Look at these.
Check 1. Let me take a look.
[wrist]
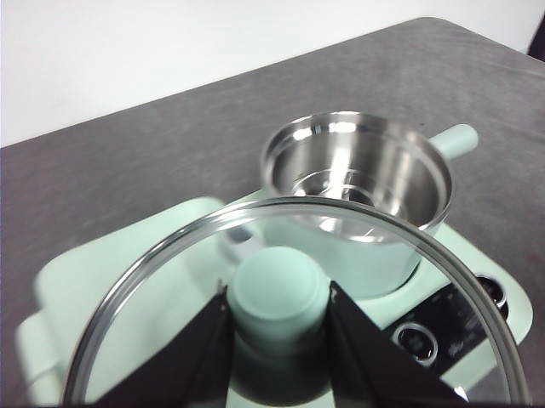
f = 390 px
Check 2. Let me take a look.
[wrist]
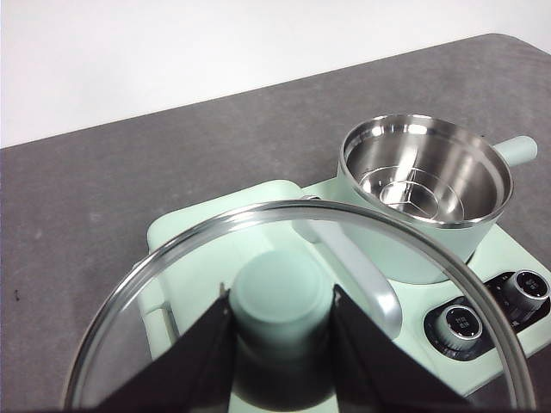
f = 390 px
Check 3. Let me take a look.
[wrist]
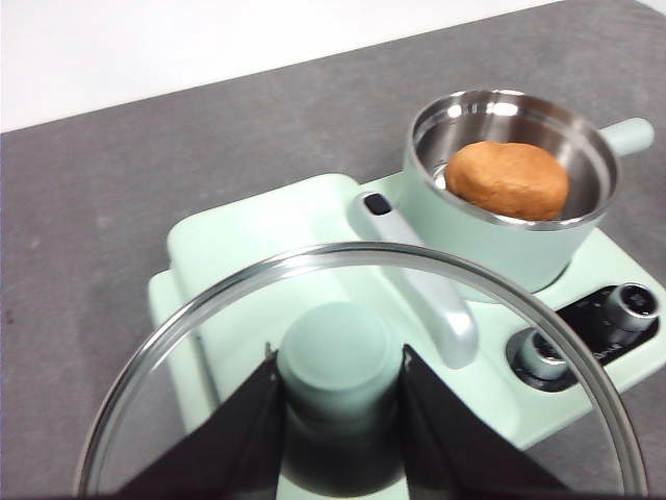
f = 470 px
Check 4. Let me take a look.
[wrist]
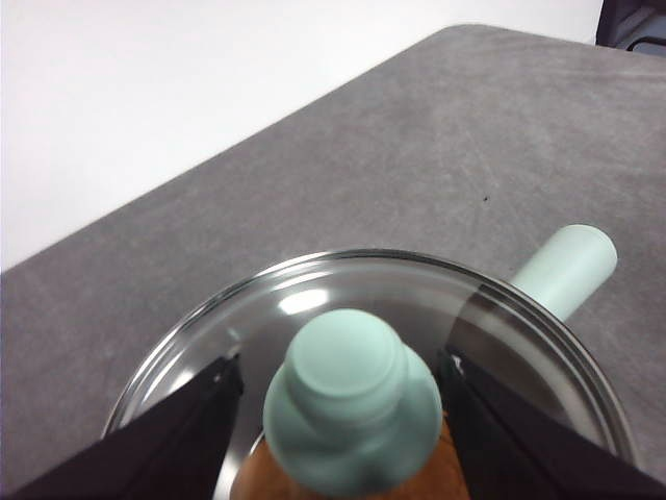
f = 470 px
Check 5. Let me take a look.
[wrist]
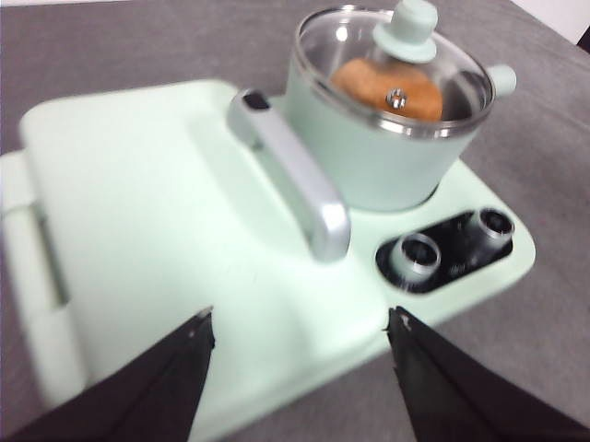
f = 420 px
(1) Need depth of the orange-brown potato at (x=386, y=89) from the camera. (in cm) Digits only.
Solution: 31.0
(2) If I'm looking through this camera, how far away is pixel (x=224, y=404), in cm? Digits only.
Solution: 20.3
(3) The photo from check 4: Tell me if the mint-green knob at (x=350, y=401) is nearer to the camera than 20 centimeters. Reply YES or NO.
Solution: YES
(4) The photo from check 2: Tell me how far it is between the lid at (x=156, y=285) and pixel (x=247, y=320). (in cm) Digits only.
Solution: 7.7
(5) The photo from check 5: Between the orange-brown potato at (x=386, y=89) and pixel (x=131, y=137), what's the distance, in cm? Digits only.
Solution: 18.8
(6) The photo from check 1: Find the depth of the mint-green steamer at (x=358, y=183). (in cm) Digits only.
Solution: 38.4
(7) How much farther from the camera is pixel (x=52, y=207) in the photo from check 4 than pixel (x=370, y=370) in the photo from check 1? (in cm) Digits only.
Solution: 37.1
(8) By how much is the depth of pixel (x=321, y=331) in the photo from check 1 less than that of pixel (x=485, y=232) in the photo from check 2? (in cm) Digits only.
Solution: 23.9
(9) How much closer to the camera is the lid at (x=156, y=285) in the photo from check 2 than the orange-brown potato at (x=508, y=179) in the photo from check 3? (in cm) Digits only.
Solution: 17.5
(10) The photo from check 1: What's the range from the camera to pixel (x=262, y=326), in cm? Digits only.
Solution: 10.1
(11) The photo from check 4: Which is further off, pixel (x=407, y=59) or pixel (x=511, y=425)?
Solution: pixel (x=407, y=59)
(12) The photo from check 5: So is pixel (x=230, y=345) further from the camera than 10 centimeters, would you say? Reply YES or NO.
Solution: YES
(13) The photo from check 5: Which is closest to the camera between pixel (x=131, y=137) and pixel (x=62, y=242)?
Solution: pixel (x=62, y=242)
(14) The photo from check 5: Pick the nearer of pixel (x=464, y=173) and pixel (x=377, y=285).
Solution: pixel (x=377, y=285)
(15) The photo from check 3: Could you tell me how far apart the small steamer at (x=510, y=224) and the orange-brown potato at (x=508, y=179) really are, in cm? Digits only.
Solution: 4.8
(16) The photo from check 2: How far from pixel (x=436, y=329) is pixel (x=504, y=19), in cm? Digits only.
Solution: 87.0
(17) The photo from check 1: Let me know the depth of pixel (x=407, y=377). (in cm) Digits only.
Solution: 7.2
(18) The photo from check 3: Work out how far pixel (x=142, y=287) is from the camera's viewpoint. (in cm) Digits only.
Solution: 43.4
